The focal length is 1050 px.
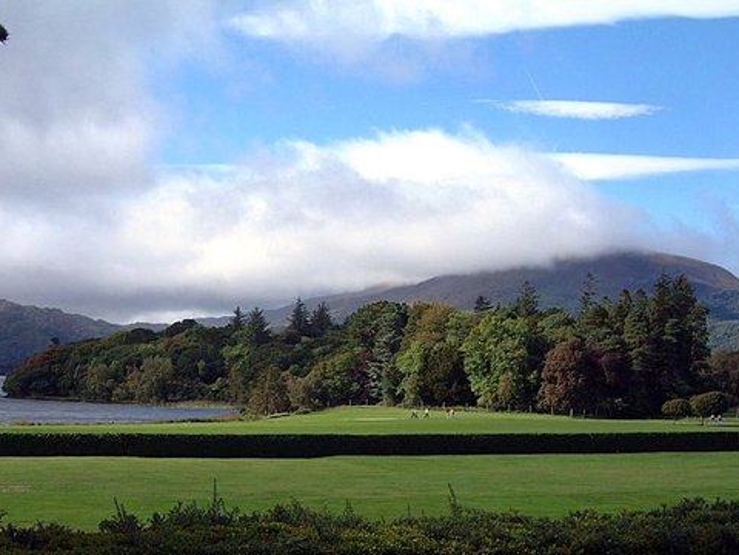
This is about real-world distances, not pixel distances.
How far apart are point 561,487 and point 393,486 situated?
5.00 meters

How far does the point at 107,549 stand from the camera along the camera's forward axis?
34.6ft

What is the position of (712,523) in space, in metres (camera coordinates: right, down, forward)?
(4.07, 2.92, 12.56)

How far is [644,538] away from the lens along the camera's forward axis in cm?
1184

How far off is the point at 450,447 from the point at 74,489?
2432 centimetres

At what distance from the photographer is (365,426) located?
220 ft

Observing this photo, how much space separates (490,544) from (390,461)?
3315cm

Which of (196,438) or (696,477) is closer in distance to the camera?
(696,477)

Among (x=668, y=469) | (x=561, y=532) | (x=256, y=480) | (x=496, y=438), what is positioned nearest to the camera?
(x=561, y=532)

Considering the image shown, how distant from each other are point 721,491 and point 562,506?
7732 mm

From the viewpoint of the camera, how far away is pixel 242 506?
24679 millimetres

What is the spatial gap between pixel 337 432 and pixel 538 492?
1100 inches

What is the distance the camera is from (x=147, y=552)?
34.9 feet

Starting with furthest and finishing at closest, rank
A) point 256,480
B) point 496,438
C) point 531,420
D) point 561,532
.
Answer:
point 531,420 → point 496,438 → point 256,480 → point 561,532

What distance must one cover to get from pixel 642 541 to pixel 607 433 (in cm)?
4243

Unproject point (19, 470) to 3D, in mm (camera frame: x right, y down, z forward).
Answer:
(-11996, 6619, 35538)

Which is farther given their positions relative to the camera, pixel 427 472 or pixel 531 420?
pixel 531 420

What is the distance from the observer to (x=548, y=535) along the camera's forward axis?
11.9 metres

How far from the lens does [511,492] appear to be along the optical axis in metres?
29.2

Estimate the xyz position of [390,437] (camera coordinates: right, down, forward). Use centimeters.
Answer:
(98, 757, 4976)

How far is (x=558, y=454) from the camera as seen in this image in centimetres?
5085

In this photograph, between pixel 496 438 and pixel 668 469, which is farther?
pixel 496 438

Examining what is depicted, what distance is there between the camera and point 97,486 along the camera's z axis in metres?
30.1
